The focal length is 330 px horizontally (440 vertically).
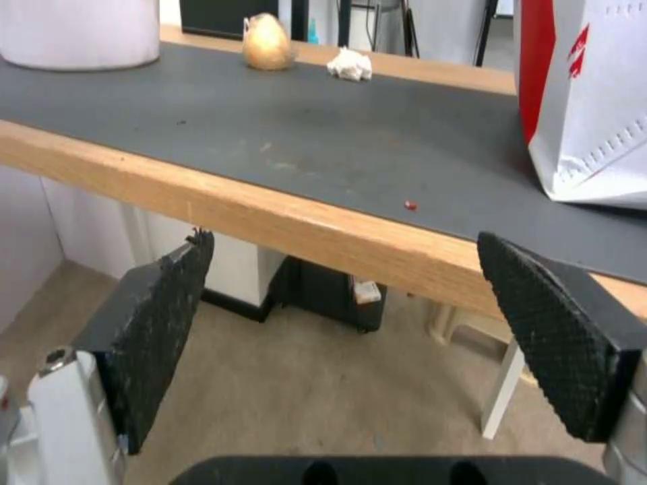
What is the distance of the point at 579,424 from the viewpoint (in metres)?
0.079

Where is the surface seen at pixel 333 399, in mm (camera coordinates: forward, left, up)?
(1050, -32, -386)

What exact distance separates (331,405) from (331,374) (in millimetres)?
94

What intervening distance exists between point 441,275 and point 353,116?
8.65 inches

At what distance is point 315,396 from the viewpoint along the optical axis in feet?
3.451

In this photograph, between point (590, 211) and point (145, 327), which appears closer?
point (145, 327)

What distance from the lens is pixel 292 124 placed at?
0.338 m

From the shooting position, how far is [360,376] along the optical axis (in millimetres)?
1122

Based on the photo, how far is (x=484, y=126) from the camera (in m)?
0.375

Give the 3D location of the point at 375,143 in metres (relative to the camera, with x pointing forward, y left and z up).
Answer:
(0.314, -0.049, 0.069)

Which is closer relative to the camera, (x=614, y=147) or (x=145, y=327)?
(x=145, y=327)

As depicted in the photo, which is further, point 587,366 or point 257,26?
point 257,26

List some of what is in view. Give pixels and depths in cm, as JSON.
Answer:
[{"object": "small crumpled white tissue", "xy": [349, 66], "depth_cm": 50.0}, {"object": "dark grey mat", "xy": [282, 127], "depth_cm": 33.0}]

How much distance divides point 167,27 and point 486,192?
2.836ft

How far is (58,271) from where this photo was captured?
1.380m

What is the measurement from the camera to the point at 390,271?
0.661 feet

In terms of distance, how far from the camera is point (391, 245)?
19.6 centimetres

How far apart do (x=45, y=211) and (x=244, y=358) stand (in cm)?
94.2
